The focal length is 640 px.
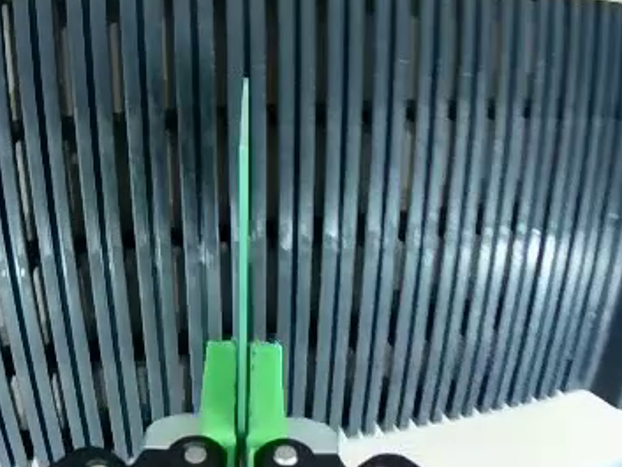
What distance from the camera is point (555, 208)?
23.9 centimetres

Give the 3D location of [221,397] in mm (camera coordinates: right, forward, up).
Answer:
(-18, 128, -34)

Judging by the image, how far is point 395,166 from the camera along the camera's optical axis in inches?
8.37

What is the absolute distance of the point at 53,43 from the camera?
0.168m

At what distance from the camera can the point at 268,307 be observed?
8.79 inches

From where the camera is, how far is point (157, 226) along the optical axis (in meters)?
0.198

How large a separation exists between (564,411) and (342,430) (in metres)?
0.147

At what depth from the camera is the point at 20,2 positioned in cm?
16.1

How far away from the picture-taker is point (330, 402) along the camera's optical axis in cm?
24.1

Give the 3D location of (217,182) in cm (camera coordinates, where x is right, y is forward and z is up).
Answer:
(-3.0, 20.0, 1.6)

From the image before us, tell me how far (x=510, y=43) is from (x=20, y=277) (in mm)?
185

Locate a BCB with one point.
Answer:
(247, 194)

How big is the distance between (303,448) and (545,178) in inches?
6.50

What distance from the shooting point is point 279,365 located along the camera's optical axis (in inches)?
5.50

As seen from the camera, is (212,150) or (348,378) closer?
(212,150)

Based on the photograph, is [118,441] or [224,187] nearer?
[224,187]

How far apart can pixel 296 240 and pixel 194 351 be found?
54mm

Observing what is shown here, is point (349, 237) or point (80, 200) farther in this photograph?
point (349, 237)
